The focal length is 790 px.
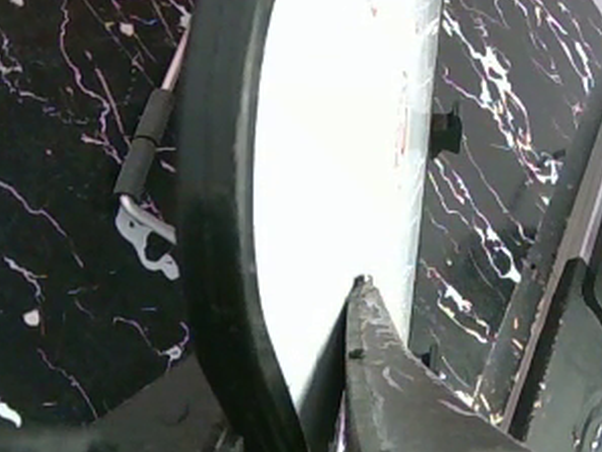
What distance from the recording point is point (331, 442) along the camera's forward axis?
4.61 inches

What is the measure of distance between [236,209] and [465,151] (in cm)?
44.4

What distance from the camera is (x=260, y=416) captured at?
0.276 feet

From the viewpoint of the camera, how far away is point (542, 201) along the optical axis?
547 mm

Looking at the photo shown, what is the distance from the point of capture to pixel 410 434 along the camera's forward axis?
82 mm

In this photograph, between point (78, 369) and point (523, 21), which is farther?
point (523, 21)

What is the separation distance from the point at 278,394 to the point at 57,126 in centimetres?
24.2

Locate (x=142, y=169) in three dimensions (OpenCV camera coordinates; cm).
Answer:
(-6.4, -2.3, 32.2)

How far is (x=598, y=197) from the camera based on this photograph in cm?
58.5

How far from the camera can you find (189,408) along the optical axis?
0.090 m

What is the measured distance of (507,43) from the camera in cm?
58.5

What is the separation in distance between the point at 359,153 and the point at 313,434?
5.4 cm

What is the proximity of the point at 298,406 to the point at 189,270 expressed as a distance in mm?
31

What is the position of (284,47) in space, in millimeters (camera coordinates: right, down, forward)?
(-2, -19, 82)

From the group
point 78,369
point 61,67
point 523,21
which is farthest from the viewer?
point 523,21

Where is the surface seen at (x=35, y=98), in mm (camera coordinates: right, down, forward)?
(-101, -49, 299)

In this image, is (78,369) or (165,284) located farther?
(165,284)

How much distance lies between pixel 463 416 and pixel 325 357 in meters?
0.030

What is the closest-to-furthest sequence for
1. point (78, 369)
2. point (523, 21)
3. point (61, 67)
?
point (78, 369), point (61, 67), point (523, 21)

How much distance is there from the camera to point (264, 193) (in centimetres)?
7.8

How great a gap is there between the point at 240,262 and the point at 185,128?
0.042 ft

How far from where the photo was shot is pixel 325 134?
0.355 feet
